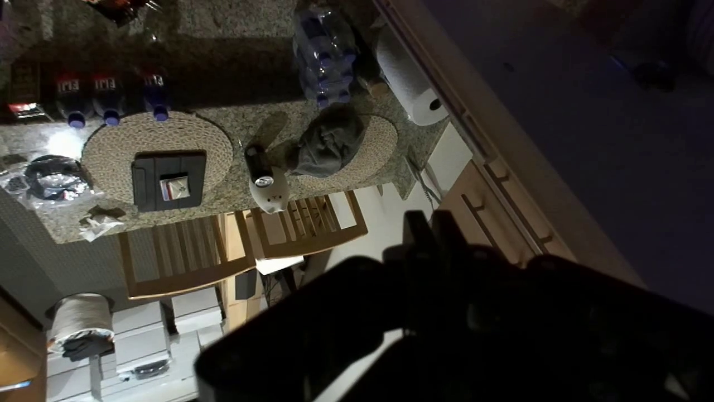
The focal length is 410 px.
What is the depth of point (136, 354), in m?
3.202
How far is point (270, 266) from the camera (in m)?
2.063
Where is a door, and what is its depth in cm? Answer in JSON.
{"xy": [474, 201], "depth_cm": 77.5}
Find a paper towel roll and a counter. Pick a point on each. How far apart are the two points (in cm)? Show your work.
Paper towel roll: pixel (409, 78), depth ≈ 108.4 cm
Counter: pixel (222, 114), depth ≈ 104.4 cm
Difference in the image plane ≈ 49.3 cm
Depth difference = 108.4 − 104.4 = 4.0 cm
Distance = √(difference in the image plane² + depth difference²) = √(49.3² + 4.0²) = 49.5 cm
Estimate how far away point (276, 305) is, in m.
0.104
